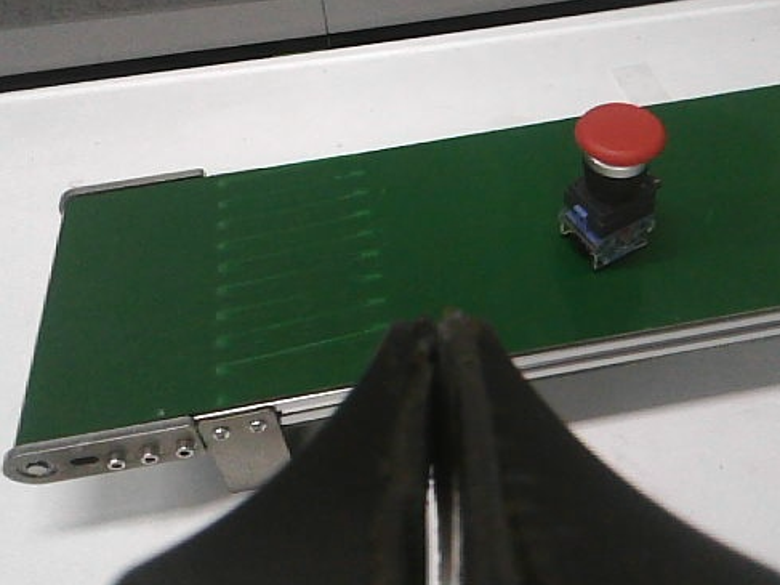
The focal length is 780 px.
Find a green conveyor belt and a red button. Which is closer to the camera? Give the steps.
Green conveyor belt: pixel (212, 292), depth ≈ 38.4 cm
Red button: pixel (617, 132), depth ≈ 34.2 cm
Comparison: 34.2 < 38.4
Closer to the camera: red button
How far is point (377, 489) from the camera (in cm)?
7.4
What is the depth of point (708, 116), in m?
0.452
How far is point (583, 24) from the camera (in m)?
0.640
